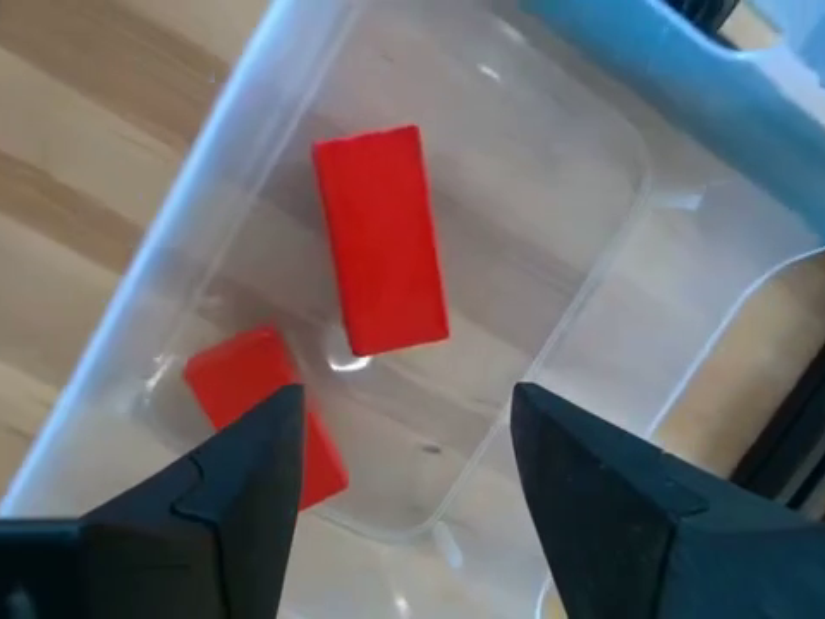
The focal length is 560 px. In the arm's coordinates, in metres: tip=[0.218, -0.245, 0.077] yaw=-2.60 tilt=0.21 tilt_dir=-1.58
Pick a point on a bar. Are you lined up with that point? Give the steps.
Bar: pixel (380, 241)
Where the gripper would land: (380, 343)
Error right in the picture: about 0.000 m
Error up in the picture: about 0.029 m
Picture right, in the arm's axes = (cos(yaw), sin(yaw)) = (cos(-2.60), sin(-2.60)) = (-0.857, -0.516)
Picture up, in the arm's axes = (-sin(yaw), cos(yaw)) = (0.516, -0.857)
Move = error right * picture right + error up * picture up = 0.000 * (-0.857, -0.516) + 0.029 * (0.516, -0.857) = (0.015, -0.025) m
Goal = tip + move = (0.218, -0.245) + (0.015, -0.025) = (0.233, -0.270) m
Distance to move = sqrt(0.015^2 + (-0.025)^2) = 0.029 m
Lined up (within 0.02 m)? 0.029 >= 0.02, so no
